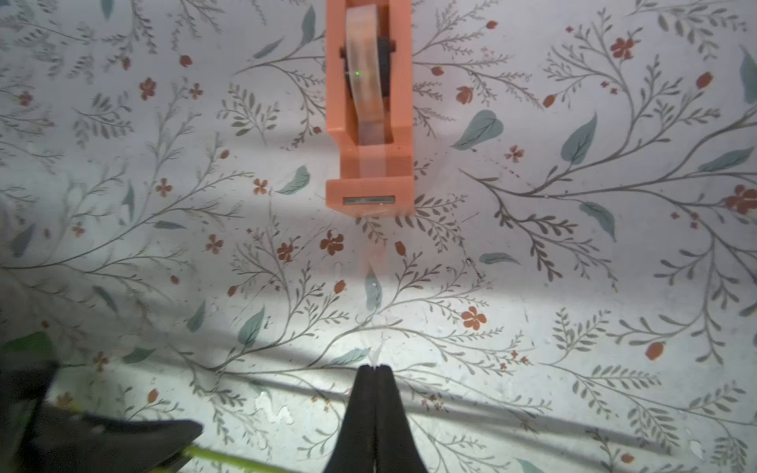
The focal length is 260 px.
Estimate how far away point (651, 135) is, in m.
0.160
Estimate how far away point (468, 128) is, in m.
0.177
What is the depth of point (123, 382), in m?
0.209
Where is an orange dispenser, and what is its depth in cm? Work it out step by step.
Position in the image: (369, 56)
Edge pixels: (326, 108), (411, 108)
Apparent size = 411 - 326 = 85 px
Physical size ≈ 4.2 cm
Distance = focal length · physical size / apparent size = 260 · 4.2 / 85 = 12.8 cm
